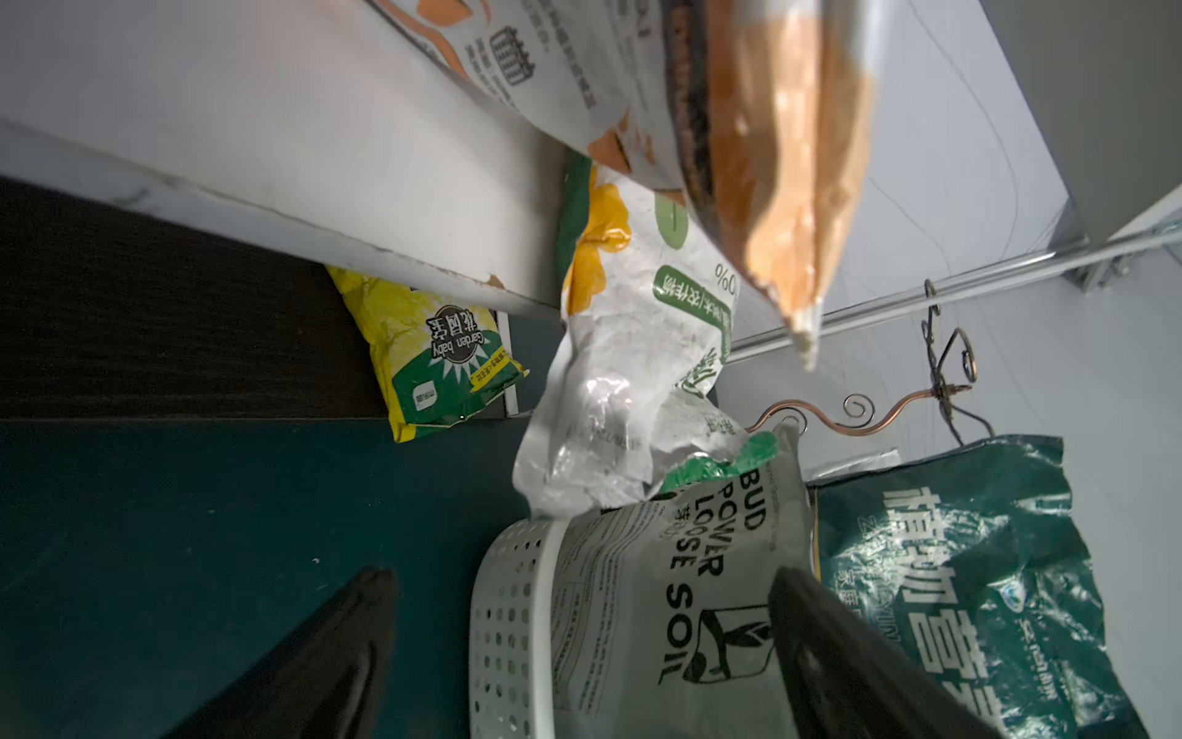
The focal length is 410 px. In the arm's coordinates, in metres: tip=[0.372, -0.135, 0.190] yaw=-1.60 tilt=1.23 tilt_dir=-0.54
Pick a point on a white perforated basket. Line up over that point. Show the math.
White perforated basket: pixel (511, 706)
Where the gripper would land: (268, 597)
Gap right in the image ≈ 0.103 m
Gap up in the image ≈ -0.046 m
Image right, in the arm's axes = (cos(yaw), sin(yaw)) = (cos(-1.60), sin(-1.60)) = (-0.029, -1.000)
Image up, in the arm's axes = (-sin(yaw), cos(yaw)) = (1.000, -0.029)
Move = gap right · image right + gap up · image up = 0.103 · (-0.029, -1.000) + (-0.046) · (1.000, -0.029) = (-0.049, -0.102) m
Target = tip + move = (0.372, -0.135) + (-0.049, -0.102) = (0.323, -0.237) m
Length of the move = √((-0.049)² + (-0.102)²) = 0.113 m
Lined up before the move (within 0.02 m)? 0.113 ≥ 0.02, so no
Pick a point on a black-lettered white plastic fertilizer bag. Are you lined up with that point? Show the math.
Black-lettered white plastic fertilizer bag: pixel (667, 666)
Where the gripper would land: (268, 597)
Gap right in the image ≈ 0.122 m
Gap up in the image ≈ -0.026 m
Image right, in the arm's axes = (cos(yaw), sin(yaw)) = (cos(-1.60), sin(-1.60)) = (-0.029, -1.000)
Image up, in the arm's axes = (-sin(yaw), cos(yaw)) = (1.000, -0.029)
Move = gap right · image right + gap up · image up = 0.122 · (-0.029, -1.000) + (-0.026) · (1.000, -0.029) = (-0.030, -0.121) m
Target = tip + move = (0.372, -0.135) + (-0.030, -0.121) = (0.342, -0.256) m
Length of the move = √((-0.030)² + (-0.121)²) = 0.125 m
Lined up (within 0.02 m)? 0.125 ≥ 0.02, so no
